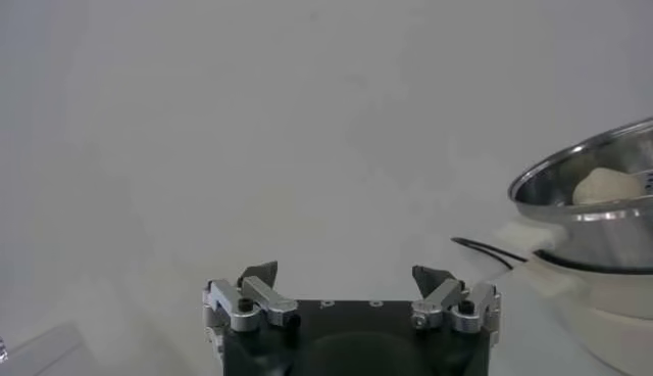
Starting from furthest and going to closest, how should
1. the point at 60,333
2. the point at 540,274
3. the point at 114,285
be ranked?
1. the point at 114,285
2. the point at 60,333
3. the point at 540,274

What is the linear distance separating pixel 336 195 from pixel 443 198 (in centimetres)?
21.5

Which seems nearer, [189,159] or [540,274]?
[540,274]

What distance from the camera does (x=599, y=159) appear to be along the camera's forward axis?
505mm

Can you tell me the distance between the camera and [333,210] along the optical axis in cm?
66.1

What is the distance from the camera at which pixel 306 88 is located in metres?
0.646

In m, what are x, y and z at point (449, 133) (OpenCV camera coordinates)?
(0.240, -0.110, 0.662)

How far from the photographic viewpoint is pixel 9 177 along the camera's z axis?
0.632 meters

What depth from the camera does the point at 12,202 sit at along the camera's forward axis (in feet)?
2.084

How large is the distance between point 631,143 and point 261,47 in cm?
62.6

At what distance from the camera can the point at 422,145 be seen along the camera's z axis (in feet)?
2.168

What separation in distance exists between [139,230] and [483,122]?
2.311ft

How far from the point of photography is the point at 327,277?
2.202ft

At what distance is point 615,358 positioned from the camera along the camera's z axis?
1.228 feet

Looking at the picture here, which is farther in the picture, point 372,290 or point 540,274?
point 372,290

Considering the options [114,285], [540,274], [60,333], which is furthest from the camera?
[114,285]

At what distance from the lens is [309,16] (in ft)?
2.104

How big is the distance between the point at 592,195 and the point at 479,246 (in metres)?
0.274

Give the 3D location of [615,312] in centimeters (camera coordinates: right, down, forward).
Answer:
(30.4, 12.9, 35.1)

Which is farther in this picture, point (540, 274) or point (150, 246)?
point (150, 246)

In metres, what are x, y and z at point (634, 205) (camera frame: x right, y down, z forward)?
(0.273, 0.015, 0.297)

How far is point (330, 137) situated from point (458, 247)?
0.344m

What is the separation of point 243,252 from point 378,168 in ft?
1.021
